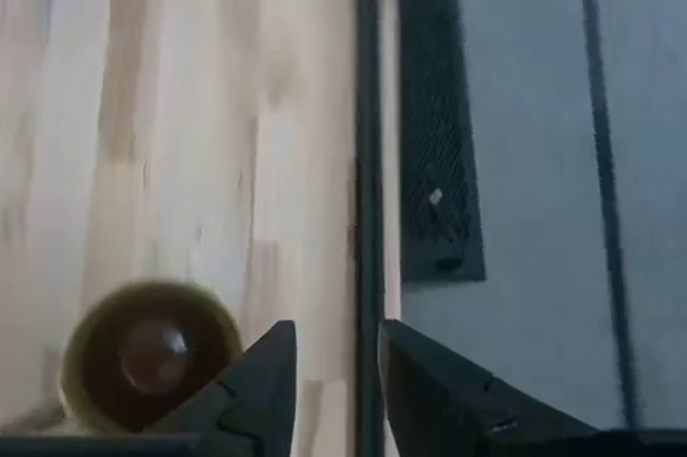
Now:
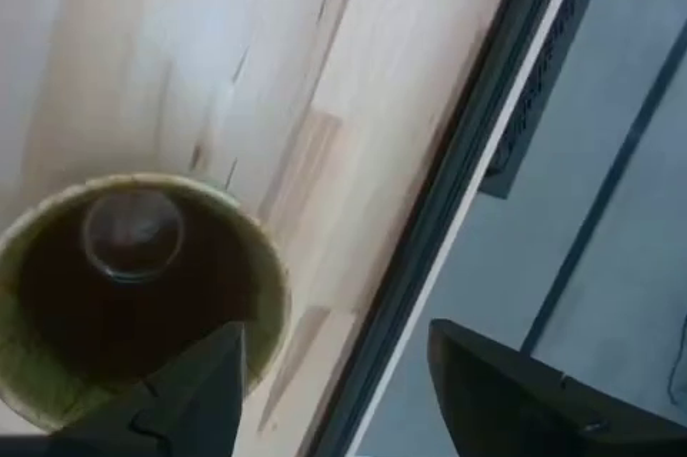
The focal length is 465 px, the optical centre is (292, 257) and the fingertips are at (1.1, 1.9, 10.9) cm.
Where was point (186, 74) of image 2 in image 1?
[167, 244]
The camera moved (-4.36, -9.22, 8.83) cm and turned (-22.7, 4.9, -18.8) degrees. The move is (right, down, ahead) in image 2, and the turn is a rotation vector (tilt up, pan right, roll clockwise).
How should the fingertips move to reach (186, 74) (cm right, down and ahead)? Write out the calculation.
Match in image 1: (167, 244)
Lens distortion: small
Corrected for the turn = (167, 244) rotated by (22.7, -4.9, 18.8) degrees = (152, -8)
Disparity in y = -8 - 74 = -82 px
Pixels from centre = -8 - 257 = -265 px
Depth = (focal length * move down - pixels from centre * move ahead) / disparity = (465 * (-9.22) - (-265) * 8.83) / (-82) = (-4287.3 - (-2339.95)) / (-82) = -1947.35 / (-82) = 23.7 cm
Right of the camera = (x - centre x) * depth / focal length = (186 - 292) * 23.7 / 465 = -5.4 cm
Down from the camera = (y - centre y) * depth / focal length = (74 - 257) * 23.7 / 465 = -9.3 cm
Offset = (right, down, depth) - fingertips = (-5.4, -9.3, 23.7) - (1.1, 1.9, 10.9) = (-6.5, -11.2, 12.8) cm
Between the fingers? no
